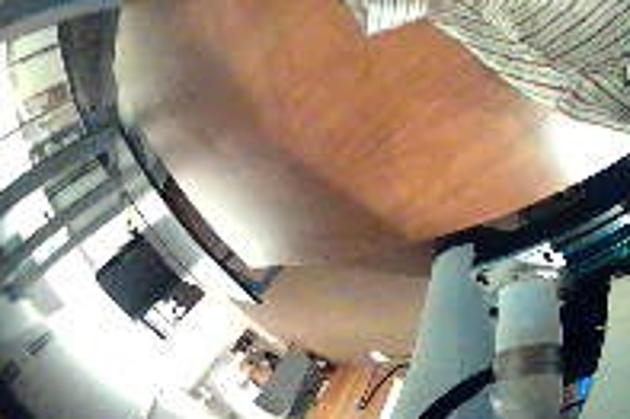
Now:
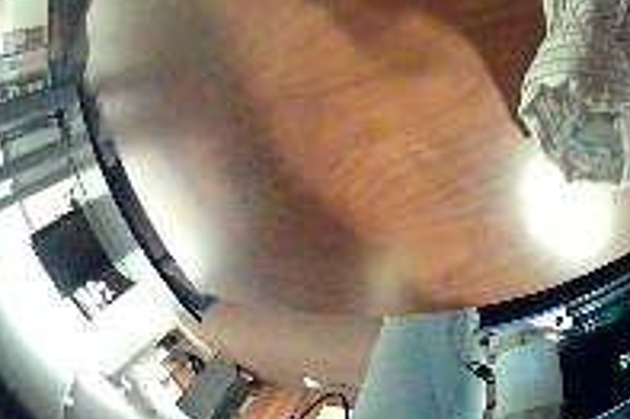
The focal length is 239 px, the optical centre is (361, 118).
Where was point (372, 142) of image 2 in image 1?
[321, 118]
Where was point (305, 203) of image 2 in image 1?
[297, 167]
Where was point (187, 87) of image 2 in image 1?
[209, 107]
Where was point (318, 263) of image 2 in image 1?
[319, 212]
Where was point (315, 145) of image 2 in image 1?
[291, 127]
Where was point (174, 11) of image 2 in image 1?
[186, 58]
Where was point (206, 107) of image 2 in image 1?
[224, 117]
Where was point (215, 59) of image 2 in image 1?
[221, 85]
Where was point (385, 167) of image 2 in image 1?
[334, 133]
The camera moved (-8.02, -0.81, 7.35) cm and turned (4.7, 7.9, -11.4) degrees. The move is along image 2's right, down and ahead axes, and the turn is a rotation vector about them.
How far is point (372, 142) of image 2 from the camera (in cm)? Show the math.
Same point in image 1: (321, 118)
Lens distortion: small
Without the rotation = (321, 118) rotated by (-4.7, -7.9, 11.4) degrees = (285, 126)
Disparity in x = 285 - 372 = -87 px
Pixels from centre = 285 - 361 = -76 px
Depth = (focal length * move right - pixels from centre * move ahead) / disparity = (239 * (-8.02) - (-76) * 7.35) / (-87) = (-1916.78 - (-558.6)) / (-87) = -1358.18 / (-87) = 15.6 cm
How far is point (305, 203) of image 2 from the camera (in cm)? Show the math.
Same point in image 1: (297, 167)
Lens distortion: small
Without the rotation = (297, 167) rotated by (-4.7, -7.9, 11.4) degrees = (247, 173)
Disparity in x = 247 - 305 = -58 px
Pixels from centre = 247 - 361 = -114 px
Depth = (focal length * move right - pixels from centre * move ahead) / disparity = (239 * (-8.02) - (-114) * 7.35) / (-58) = (-1916.78 - (-837.9)) / (-58) = -1078.88 / (-58) = 18.6 cm
